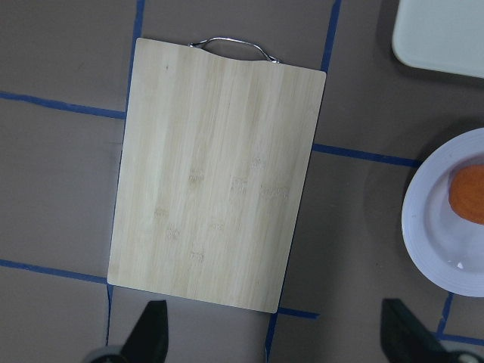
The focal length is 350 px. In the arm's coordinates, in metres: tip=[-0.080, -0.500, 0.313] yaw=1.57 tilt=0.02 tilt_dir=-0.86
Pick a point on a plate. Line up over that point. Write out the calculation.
Plate: pixel (444, 243)
Going straight down, the gripper lands at: (258, 196)
Error right in the image ≈ 0.248 m
Error up in the image ≈ -0.069 m
Image right, in the arm's axes = (cos(yaw), sin(yaw)) = (cos(1.57), sin(1.57)) = (0.001, 1.000)
Image up, in the arm's axes = (-sin(yaw), cos(yaw)) = (-1.000, 0.001)
Move = error right × image right + error up × image up = 0.248 × (0.001, 1.000) + (-0.069) × (-1.000, 0.001) = (0.069, 0.248) m
Target = tip + move = (-0.080, -0.500) + (0.069, 0.248) = (-0.011, -0.252) m
Length of the move = √(0.069² + 0.248²) = 0.257 m
Lined up before the move (within 0.02 m)? 0.257 ≥ 0.02, so no
